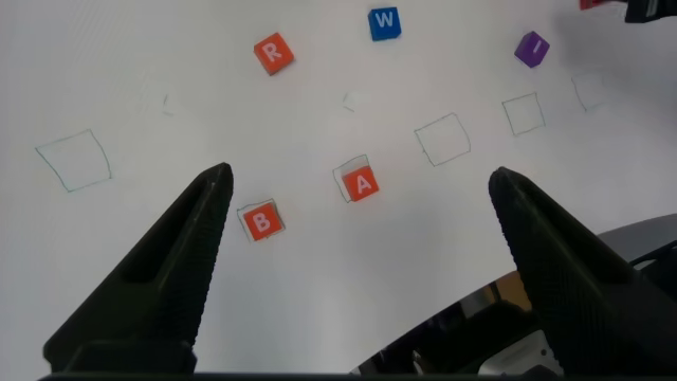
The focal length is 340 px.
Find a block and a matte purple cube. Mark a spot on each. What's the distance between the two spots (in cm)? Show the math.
Block: pixel (273, 53), depth ≈ 34.4 cm
Matte purple cube: pixel (532, 49), depth ≈ 40.8 cm
Difference across the image ≈ 30.3 cm
Depth difference = 40.8 - 34.4 = 6.4 cm
Total distance = √(difference across the image² + depth difference²) = √(30.3² + 6.4²) = 31.0 cm
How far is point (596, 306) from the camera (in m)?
0.074
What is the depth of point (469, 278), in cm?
41.1
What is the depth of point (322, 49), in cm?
37.0
